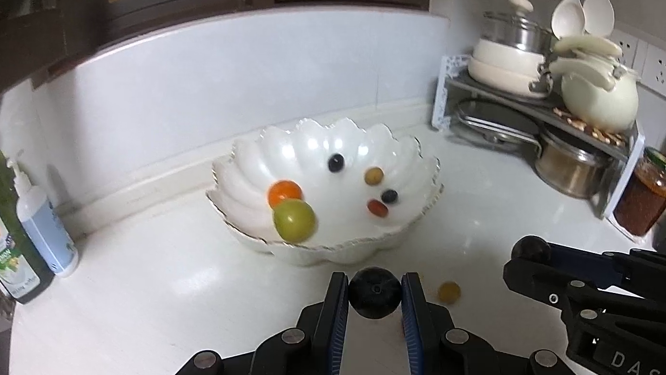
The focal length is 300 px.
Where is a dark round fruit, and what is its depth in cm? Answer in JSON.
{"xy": [374, 298], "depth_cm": 11.5}
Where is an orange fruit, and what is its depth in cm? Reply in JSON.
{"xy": [284, 191], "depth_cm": 35.1}
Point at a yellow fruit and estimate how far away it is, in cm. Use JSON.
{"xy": [448, 291], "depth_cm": 27.8}
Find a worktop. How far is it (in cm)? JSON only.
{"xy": [137, 312], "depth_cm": 23.2}
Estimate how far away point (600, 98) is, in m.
0.351
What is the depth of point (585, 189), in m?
0.439
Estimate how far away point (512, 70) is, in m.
0.439
